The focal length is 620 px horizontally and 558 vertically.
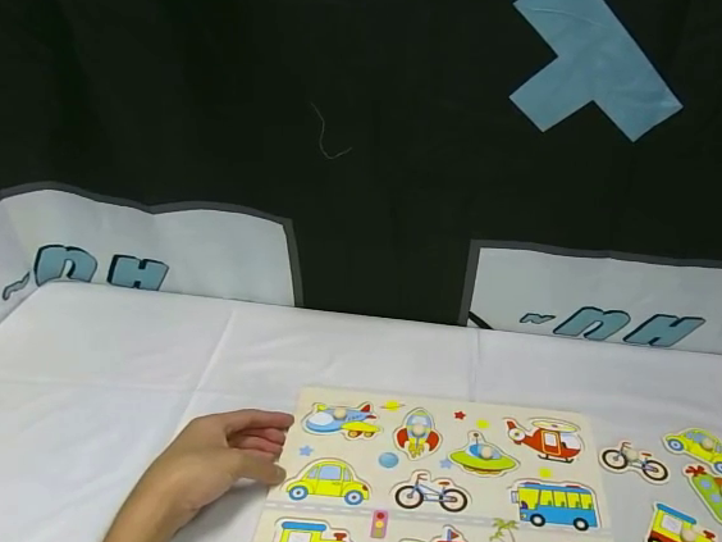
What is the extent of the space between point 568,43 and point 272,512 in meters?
0.49

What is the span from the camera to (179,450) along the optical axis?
49.2 centimetres

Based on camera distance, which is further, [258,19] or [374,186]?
[374,186]

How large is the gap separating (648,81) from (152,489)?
520 mm

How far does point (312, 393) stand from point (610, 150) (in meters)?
0.39

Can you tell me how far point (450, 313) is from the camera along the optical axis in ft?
2.36

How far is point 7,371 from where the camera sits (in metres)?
0.67

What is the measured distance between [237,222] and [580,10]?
0.40 metres

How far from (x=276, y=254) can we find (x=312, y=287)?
0.06 meters

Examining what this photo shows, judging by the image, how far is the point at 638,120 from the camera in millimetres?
521

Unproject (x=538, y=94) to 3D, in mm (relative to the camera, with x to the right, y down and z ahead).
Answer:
(151, -167, 521)

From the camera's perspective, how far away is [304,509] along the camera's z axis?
1.718 ft

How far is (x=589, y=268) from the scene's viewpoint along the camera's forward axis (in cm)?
64.9

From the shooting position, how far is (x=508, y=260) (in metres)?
0.66

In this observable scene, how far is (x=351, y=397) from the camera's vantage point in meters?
0.63

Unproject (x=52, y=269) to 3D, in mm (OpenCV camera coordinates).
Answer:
(-351, 0, 777)

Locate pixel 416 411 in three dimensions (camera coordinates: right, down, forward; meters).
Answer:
(0.057, 0.158, 0.617)

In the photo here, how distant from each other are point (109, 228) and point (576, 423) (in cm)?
55.0

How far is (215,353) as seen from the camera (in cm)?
69.0
